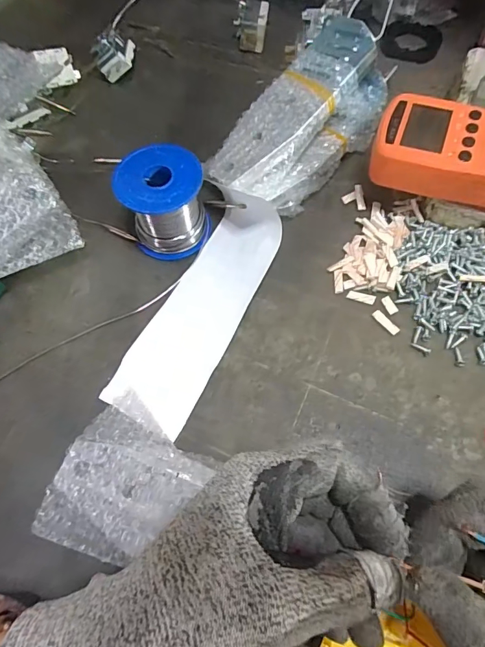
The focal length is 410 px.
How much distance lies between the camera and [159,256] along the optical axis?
0.34 meters

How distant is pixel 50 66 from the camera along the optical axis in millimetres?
385

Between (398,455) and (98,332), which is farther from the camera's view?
(98,332)

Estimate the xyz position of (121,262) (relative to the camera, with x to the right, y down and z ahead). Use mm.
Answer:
(-97, -49, 332)

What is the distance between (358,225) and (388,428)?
0.534 ft

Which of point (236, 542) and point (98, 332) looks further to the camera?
point (98, 332)

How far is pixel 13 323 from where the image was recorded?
0.32 metres

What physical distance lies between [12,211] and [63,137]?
0.13 meters

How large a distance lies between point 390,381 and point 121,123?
340 mm

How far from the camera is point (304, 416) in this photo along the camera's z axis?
0.924 feet

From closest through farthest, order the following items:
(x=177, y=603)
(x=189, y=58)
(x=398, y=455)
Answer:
1. (x=177, y=603)
2. (x=398, y=455)
3. (x=189, y=58)

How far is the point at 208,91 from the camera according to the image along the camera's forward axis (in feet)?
1.38

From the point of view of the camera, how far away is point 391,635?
22.0cm

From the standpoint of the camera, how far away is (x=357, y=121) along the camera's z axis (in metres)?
0.36

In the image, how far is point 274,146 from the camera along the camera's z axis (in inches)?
12.95

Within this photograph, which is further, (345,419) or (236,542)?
(345,419)

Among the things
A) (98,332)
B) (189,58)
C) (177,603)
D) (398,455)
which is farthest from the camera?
(189,58)

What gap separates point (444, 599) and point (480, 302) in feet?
0.70

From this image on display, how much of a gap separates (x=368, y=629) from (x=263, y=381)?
153 mm

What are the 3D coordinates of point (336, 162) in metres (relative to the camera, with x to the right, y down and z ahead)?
(0.080, -0.137, 0.352)

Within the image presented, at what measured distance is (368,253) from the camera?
0.32 m

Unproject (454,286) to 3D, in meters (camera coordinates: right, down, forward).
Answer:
(0.159, -0.028, 0.311)

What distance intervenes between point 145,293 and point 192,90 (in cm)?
23.3
